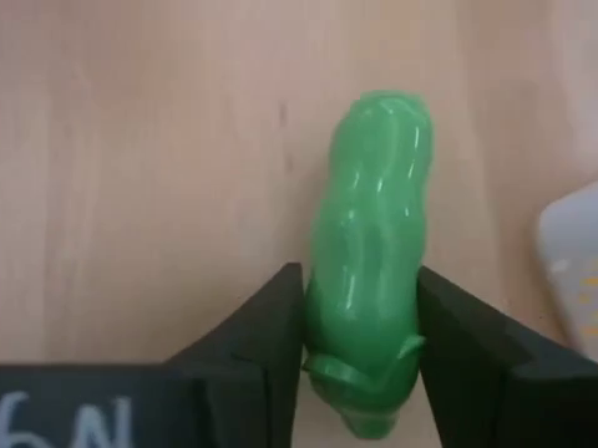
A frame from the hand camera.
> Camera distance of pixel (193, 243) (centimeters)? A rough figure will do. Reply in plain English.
From the lens, pixel (193, 243) is about 12 cm away.
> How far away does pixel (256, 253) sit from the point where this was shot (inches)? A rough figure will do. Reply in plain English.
Measured from the camera, pixel (256, 253) is 5 in away.
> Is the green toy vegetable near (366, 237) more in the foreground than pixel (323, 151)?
yes
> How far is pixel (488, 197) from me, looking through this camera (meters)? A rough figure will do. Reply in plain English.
Pixel (488, 197) appears at a camera distance of 0.14 m.
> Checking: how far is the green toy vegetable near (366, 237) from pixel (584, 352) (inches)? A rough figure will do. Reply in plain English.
A string stretched from the green toy vegetable near (366, 237) to pixel (584, 352) would measure 4 in.
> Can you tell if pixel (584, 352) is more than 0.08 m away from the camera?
yes
